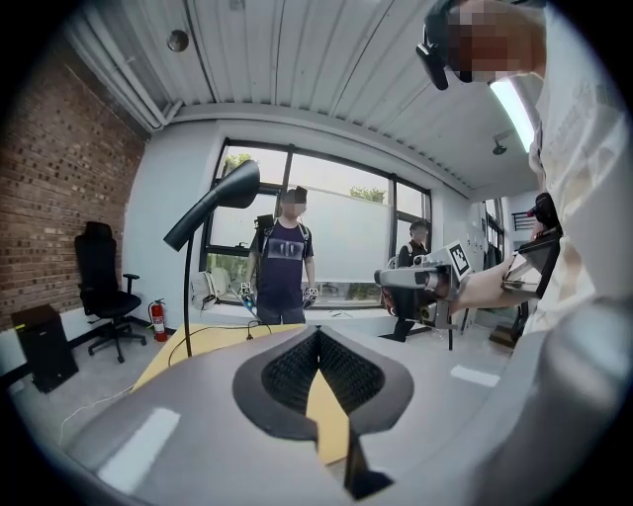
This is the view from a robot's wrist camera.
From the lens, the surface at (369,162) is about 2.006 metres away.
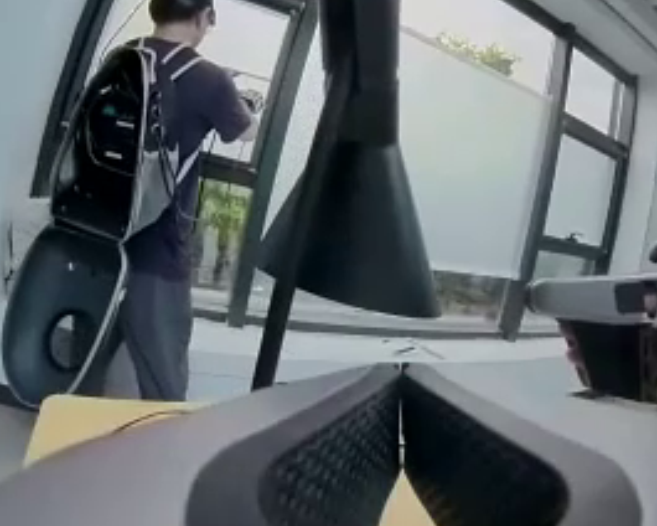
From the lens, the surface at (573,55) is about 2.046 metres away.
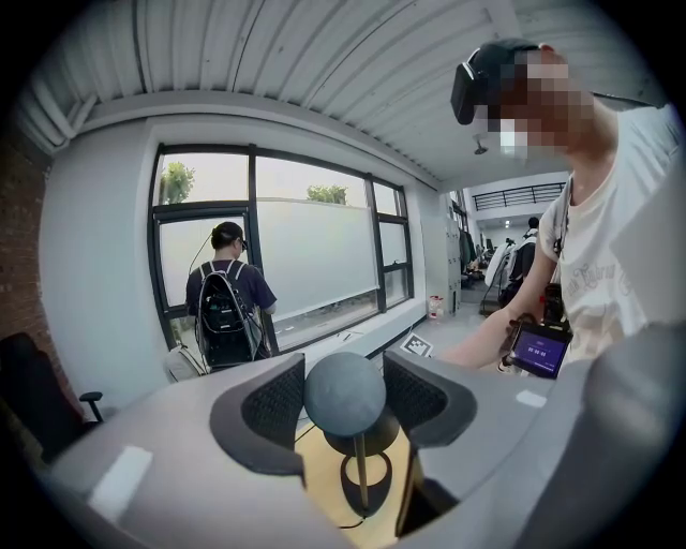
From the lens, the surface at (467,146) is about 1.756 metres away.
